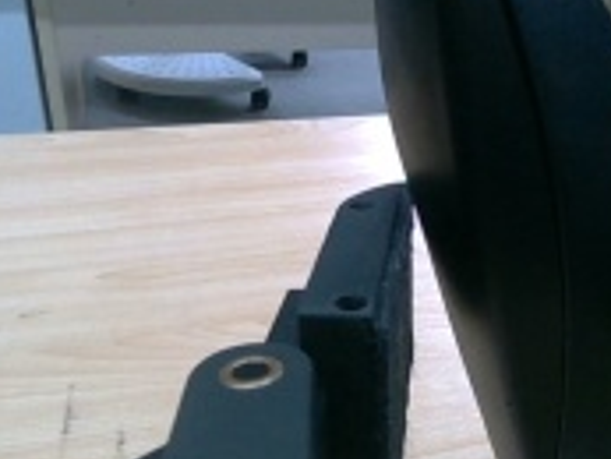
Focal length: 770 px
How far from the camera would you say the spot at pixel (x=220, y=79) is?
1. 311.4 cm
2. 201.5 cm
2. 201.5 cm
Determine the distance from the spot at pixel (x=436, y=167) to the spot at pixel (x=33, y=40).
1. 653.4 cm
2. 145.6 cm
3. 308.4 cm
2. 145.6 cm
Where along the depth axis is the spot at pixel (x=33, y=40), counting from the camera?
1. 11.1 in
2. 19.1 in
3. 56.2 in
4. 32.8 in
3. 56.2 in
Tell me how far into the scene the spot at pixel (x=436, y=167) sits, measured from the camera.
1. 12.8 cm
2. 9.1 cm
2. 9.1 cm
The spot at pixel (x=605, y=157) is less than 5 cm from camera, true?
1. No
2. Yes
1. No
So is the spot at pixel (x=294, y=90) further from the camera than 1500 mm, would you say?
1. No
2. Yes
2. Yes
